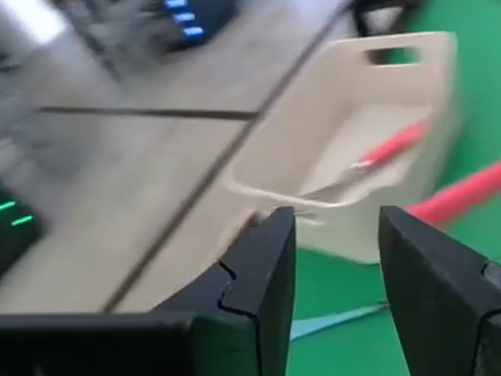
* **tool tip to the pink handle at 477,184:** 4.3 inches
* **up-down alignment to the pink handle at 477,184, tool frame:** down: 1.0 inches
